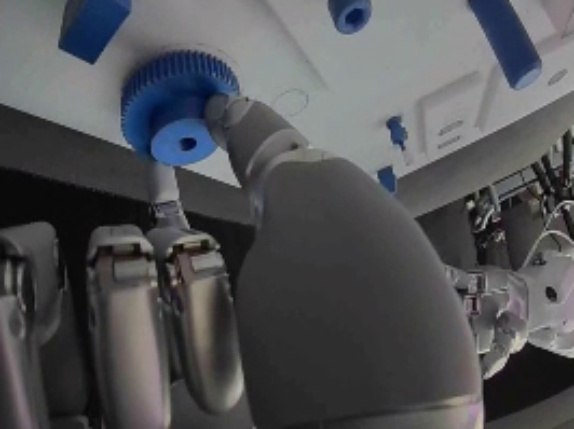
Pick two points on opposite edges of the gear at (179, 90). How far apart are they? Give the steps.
Actual size: about 4.6 cm
Opposite edges: (152, 157), (196, 51)
Apparent size = sqrt((196 - 152)^2 + (157 - 51)^2) = 115 px
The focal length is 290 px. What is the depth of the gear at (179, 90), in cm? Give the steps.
Distance from the camera = focal length * actual size / apparent size = 290 * 4.6 / 115 = 11.6 cm
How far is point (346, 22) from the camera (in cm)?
8.2
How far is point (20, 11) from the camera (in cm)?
7.3
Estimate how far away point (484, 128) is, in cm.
23.9
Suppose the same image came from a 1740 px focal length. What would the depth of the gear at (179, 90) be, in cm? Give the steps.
Distance from the camera = focal length * actual size / apparent size = 1740 * 4.6 / 115 = 69.6 cm
